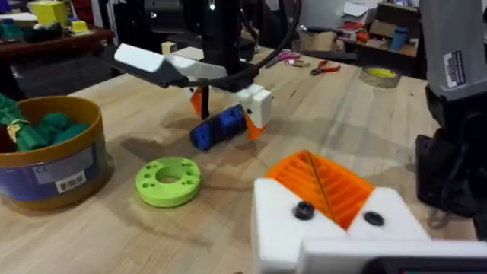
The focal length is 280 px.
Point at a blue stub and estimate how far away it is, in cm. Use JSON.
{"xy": [221, 125], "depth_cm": 47.9}
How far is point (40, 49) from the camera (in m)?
1.226
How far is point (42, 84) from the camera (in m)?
2.619
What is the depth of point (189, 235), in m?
0.329
